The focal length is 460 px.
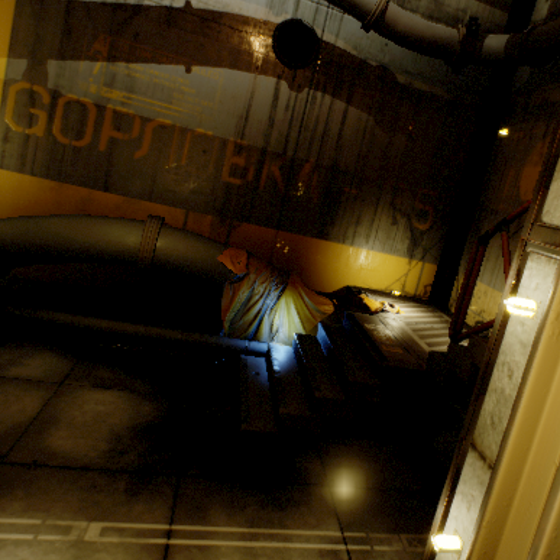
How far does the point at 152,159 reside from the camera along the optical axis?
8293 mm

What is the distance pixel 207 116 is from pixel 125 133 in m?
1.38

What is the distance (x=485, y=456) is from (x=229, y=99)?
7.05 meters

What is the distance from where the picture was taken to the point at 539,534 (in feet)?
7.23

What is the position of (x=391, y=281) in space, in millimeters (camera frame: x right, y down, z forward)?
(2319, 17, 9231)

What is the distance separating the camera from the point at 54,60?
780 cm

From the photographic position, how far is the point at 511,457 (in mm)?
2553

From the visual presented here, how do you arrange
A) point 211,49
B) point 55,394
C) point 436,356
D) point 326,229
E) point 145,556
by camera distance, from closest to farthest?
point 145,556 → point 436,356 → point 55,394 → point 211,49 → point 326,229

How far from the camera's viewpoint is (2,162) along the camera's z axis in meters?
8.14

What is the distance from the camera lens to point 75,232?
24.0 feet

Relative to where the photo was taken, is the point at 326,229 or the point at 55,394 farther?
the point at 326,229

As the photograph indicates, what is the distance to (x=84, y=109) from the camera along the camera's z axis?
801cm

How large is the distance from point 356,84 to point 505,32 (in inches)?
124

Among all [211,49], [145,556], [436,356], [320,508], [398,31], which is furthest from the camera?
[211,49]

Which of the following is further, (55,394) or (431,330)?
(431,330)

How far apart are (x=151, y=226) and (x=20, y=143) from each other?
2682 mm

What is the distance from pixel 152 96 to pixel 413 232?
17.5 ft

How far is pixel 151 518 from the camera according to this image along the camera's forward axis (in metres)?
4.19

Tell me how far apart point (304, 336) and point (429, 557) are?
3.90m

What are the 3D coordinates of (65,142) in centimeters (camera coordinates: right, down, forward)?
(-343, -229, 812)

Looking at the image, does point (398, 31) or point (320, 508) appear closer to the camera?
point (320, 508)

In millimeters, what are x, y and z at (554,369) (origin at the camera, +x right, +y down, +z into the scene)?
(1556, 507, 2438)

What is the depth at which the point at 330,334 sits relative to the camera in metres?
6.66
